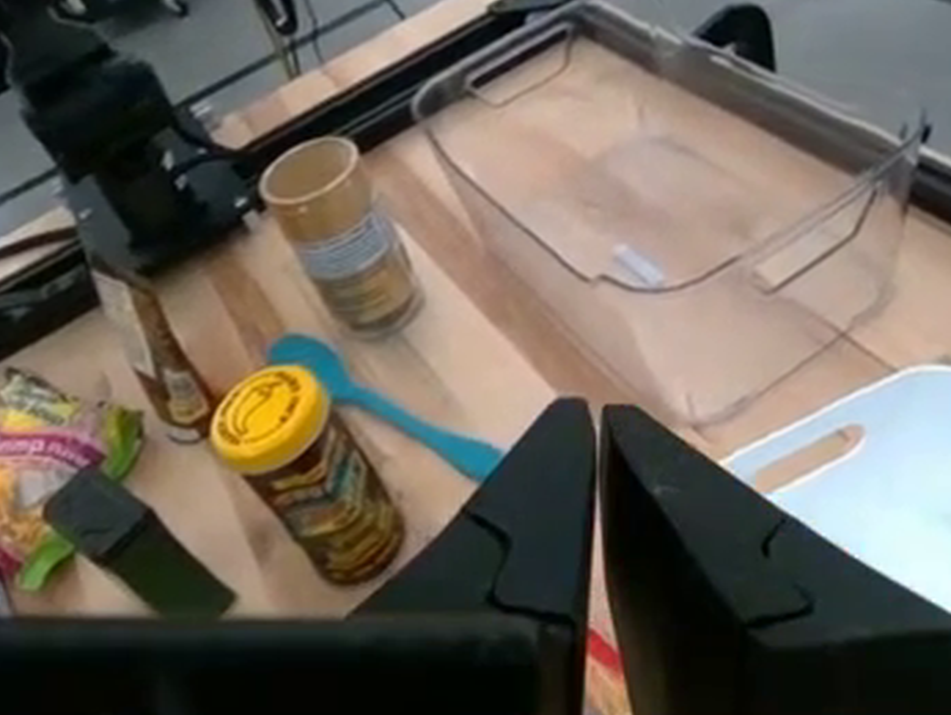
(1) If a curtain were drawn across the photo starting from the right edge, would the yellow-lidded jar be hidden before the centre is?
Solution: no
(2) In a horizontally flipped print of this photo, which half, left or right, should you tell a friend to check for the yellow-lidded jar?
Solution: right
